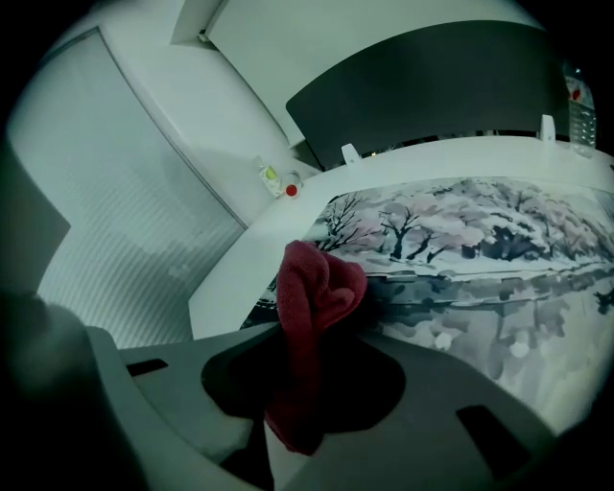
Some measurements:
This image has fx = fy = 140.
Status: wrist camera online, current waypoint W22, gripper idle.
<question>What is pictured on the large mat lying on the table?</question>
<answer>Painted trees by water</answer>
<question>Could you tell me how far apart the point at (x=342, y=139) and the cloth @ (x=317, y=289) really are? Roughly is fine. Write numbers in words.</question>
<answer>Forty-two centimetres.</answer>
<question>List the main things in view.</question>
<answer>Red cloth, printed mat, white table, dark panel, bottles, gripper</answer>
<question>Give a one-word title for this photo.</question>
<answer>Desk</answer>
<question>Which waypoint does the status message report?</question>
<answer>The status message reports waypoint W22.</answer>
